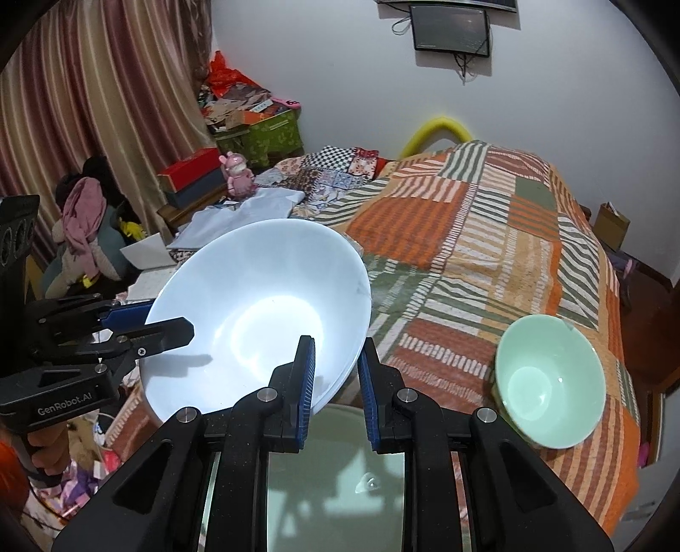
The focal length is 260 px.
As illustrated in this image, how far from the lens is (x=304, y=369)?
93 millimetres

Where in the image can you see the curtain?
(85, 106)

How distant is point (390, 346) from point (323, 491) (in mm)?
165

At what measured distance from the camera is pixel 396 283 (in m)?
0.343

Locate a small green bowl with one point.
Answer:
[550, 382]

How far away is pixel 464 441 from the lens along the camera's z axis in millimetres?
62

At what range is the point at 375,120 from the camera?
1.397 metres

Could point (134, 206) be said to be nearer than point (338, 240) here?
No

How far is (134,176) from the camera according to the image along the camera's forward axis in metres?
1.179

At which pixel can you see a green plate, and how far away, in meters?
(332,480), 0.173 meters

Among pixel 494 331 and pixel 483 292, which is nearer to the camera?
pixel 494 331

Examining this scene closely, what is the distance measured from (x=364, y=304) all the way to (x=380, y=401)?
0.052 m

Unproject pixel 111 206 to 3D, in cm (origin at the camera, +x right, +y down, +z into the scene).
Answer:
(-110.7, -37.9, 93.2)

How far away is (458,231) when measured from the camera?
1.321 feet

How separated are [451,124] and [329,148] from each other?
2.476 feet

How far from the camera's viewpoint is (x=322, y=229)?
0.158m

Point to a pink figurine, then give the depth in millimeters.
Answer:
(238, 174), 991 millimeters

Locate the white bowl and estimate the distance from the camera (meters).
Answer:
(259, 314), 0.180 meters

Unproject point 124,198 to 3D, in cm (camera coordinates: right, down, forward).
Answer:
(-111.0, -44.9, 102.6)

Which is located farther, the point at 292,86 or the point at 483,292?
the point at 292,86

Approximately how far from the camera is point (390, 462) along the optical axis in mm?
174
